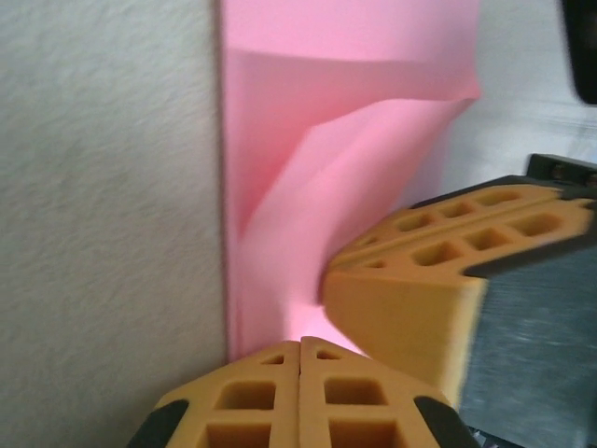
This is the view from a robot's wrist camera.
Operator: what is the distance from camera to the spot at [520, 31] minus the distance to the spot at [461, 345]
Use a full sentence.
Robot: The range offset of the spot at [520, 31] beyond the spot at [461, 345] is 7.4 cm.
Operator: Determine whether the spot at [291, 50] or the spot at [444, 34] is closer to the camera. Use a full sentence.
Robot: Between the spot at [291, 50] and the spot at [444, 34], the one closer to the camera is the spot at [291, 50].
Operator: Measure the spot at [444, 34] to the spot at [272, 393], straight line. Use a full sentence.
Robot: As the crow flies, the spot at [444, 34] to the spot at [272, 393] is 10.7 cm.
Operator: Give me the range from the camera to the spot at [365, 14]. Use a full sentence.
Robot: Looking through the camera, the spot at [365, 14] is about 7.8 cm away.
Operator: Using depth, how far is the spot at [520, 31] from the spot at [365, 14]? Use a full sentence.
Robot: A string stretched from the spot at [520, 31] to the spot at [365, 14] would measure 11.0 cm.
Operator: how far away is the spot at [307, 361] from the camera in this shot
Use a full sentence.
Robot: In this image, the depth of the spot at [307, 361] is roughly 7.7 cm.
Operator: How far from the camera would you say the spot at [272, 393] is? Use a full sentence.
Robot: The spot at [272, 393] sits 7.2 cm from the camera.
